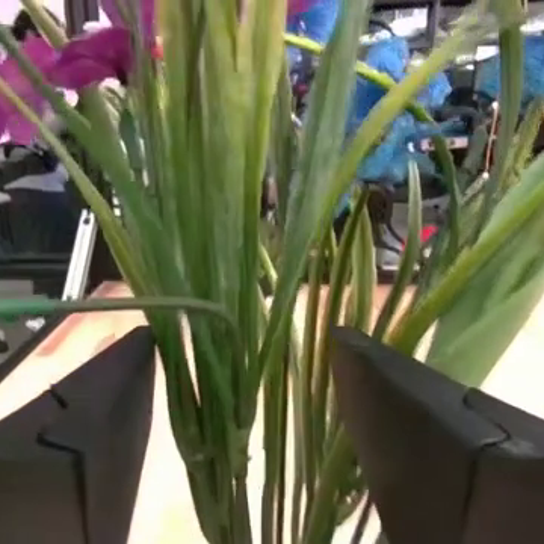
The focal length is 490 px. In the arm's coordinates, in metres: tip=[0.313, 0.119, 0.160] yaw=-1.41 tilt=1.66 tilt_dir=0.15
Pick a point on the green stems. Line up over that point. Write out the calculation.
Green stems: at (234, 348)
Where the gripper would land: (256, 351)
Error right in the image ≈ -0.005 m
Error up in the image ≈ 0.001 m
Image right, in the arm's axes = (cos(yaw), sin(yaw)) = (cos(-1.41), sin(-1.41)) = (0.160, -0.987)
Image up, in the arm's axes = (-sin(yaw), cos(yaw)) = (0.987, 0.160)
Move = error right × image right + error up × image up = -0.005 × (0.160, -0.987) + 0.001 × (0.987, 0.160) = (0.000, 0.005) m
Target = tip + move = (0.313, 0.119) + (0.000, 0.005) = (0.313, 0.124) m
Distance to move = √(0.000² + 0.005²) = 0.005 m
Lined up to begin with (within 0.02 m)? 0.005 < 0.02, so yes
